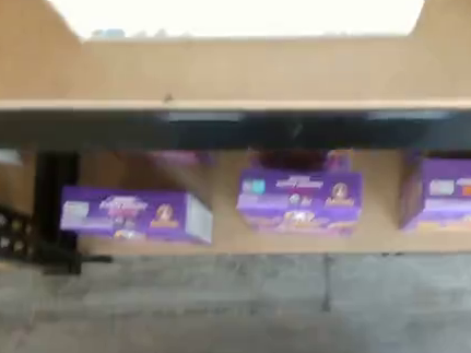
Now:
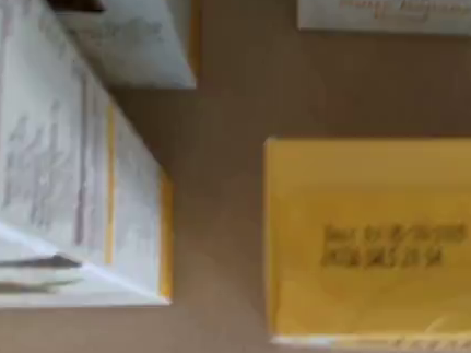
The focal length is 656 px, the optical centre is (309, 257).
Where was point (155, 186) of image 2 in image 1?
out of view
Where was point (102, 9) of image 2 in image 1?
out of view
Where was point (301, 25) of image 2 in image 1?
out of view
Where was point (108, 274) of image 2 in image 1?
out of view
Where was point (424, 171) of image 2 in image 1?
out of view
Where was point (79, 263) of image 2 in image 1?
out of view
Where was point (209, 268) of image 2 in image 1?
[439, 5]
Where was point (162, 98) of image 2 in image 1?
out of view
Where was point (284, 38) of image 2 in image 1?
out of view
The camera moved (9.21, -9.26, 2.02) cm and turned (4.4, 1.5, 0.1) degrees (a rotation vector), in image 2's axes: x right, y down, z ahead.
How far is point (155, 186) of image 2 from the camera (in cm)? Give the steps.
Match in image 1: out of view, so can't triangulate
Estimated depth ≈ 24.9 cm
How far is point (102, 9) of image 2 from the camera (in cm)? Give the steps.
Match in image 1: out of view, so can't triangulate
Estimated depth ≈ 22.7 cm
